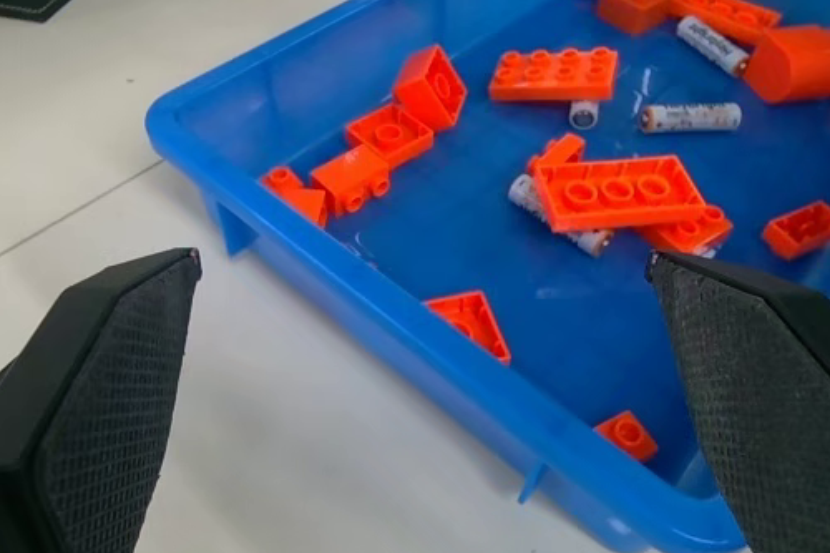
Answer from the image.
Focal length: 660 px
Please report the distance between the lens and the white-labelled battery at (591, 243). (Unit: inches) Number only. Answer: 10.1
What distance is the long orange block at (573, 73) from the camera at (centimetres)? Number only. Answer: 31.3
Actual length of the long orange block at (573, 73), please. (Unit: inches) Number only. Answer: 2.2
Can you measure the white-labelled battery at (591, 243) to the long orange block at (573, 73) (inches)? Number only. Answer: 3.9
